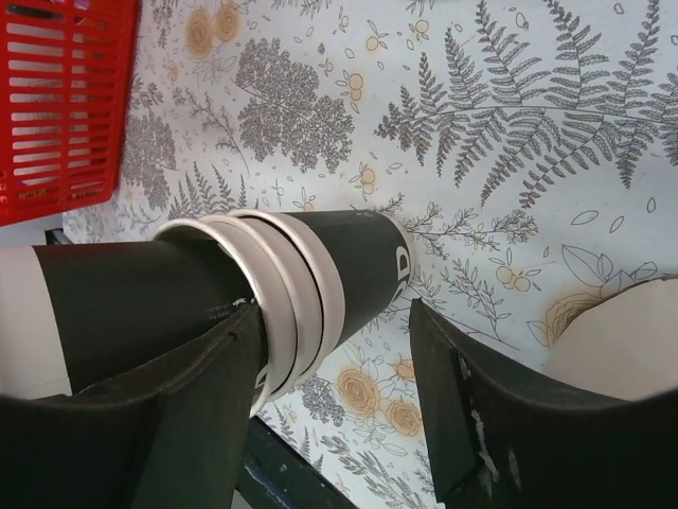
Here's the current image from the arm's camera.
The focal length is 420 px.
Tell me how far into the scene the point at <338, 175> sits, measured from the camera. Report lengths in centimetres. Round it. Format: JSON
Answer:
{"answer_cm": 29}
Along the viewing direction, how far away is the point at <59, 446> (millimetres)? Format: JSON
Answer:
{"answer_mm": 48}
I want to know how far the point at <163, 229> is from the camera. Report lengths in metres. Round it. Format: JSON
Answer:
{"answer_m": 0.17}
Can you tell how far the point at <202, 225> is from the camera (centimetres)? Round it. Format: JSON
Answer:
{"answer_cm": 16}
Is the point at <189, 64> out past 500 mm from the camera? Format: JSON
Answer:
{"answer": false}
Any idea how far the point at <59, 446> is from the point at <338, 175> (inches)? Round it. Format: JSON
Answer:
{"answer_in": 10}
